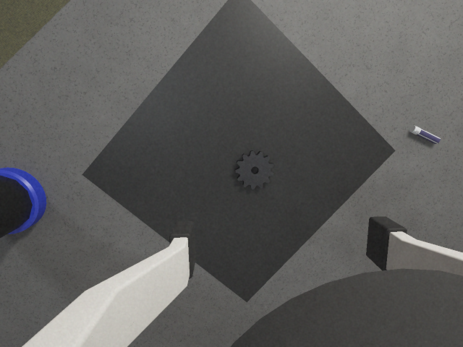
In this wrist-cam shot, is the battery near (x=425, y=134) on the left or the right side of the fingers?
right
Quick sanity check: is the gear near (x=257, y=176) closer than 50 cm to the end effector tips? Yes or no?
yes
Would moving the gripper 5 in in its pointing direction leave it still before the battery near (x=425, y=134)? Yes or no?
yes
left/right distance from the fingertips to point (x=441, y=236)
right 32.0 cm
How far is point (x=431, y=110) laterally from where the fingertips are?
right 27.4 cm
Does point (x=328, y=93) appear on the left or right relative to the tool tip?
right
